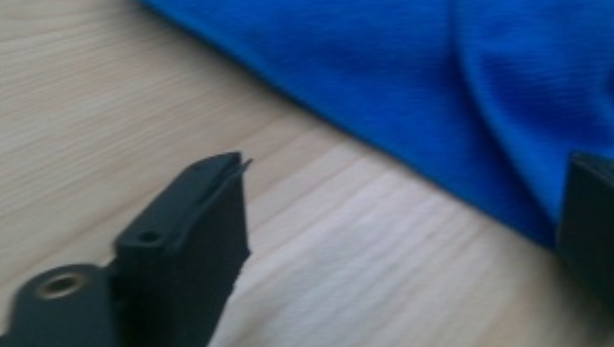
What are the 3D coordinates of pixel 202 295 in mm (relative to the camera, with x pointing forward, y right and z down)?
(79, -17, 20)

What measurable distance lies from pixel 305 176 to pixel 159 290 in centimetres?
8.8

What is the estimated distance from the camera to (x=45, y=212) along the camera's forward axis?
0.146 metres

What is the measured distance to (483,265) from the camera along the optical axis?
13.9 centimetres

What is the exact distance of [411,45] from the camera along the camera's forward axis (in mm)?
161

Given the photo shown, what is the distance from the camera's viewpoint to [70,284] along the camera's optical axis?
0.069m

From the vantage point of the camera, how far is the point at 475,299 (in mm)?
134

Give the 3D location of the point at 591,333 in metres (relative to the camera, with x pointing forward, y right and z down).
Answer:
(0.129, 0.084, 0.047)

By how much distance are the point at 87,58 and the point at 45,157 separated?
4.4cm

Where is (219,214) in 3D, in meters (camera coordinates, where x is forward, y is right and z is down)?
(0.085, -0.015, 0.007)

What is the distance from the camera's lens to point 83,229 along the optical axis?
0.143 meters

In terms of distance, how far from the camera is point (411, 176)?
0.509 feet

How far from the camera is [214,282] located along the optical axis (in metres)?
0.084

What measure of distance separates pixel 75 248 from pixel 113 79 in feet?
0.212

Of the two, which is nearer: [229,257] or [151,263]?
[151,263]

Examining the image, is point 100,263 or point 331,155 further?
point 331,155

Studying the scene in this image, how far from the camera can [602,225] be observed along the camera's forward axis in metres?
0.082

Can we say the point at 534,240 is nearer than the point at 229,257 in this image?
No

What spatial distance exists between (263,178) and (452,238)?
2.51 inches

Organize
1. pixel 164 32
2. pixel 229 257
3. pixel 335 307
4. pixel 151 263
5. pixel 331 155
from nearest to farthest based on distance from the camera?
1. pixel 151 263
2. pixel 229 257
3. pixel 335 307
4. pixel 331 155
5. pixel 164 32

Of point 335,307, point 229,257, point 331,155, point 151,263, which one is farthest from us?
point 331,155

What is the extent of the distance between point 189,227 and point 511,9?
147mm

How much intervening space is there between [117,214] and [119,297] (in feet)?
0.264
